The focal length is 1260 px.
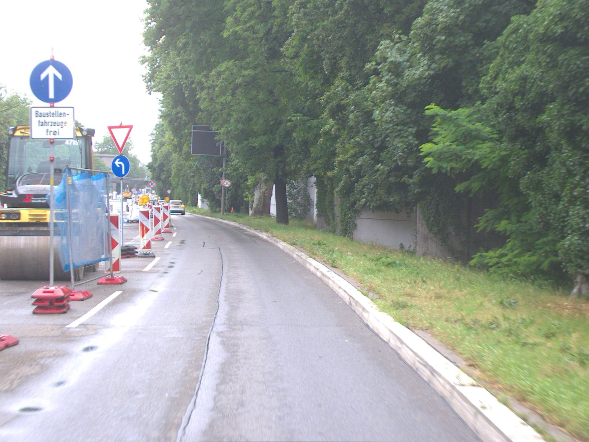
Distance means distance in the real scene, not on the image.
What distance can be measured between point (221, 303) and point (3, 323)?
223 inches

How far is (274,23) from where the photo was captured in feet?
182

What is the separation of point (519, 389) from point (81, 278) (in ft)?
37.0

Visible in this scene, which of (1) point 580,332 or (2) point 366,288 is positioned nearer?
(1) point 580,332

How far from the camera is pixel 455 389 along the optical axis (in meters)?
9.55

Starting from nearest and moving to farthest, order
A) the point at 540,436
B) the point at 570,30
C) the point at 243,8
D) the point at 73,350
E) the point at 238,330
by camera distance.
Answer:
the point at 540,436, the point at 73,350, the point at 238,330, the point at 570,30, the point at 243,8

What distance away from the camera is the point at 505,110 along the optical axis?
22.0 m

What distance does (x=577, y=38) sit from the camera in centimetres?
1580

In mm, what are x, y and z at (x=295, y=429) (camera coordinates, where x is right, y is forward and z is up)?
(3, 8291, -1360)

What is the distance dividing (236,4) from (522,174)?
42.7m

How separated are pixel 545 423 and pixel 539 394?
2.06 feet

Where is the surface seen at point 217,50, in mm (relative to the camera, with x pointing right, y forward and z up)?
(-4212, 69086, 9275)

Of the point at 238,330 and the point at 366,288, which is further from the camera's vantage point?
the point at 366,288

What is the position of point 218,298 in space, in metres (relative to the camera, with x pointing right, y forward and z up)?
(-1.15, 18.99, -1.16)

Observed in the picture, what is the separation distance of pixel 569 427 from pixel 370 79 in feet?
86.4

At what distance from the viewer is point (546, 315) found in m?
15.0

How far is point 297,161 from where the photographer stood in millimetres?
66709

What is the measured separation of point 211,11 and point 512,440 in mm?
57248

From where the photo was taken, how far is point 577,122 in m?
16.2

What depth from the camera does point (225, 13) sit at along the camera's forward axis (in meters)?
62.7

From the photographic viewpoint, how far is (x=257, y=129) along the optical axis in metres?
67.9

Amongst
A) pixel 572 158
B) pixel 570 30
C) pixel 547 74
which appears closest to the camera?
pixel 570 30

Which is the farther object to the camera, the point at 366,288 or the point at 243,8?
the point at 243,8
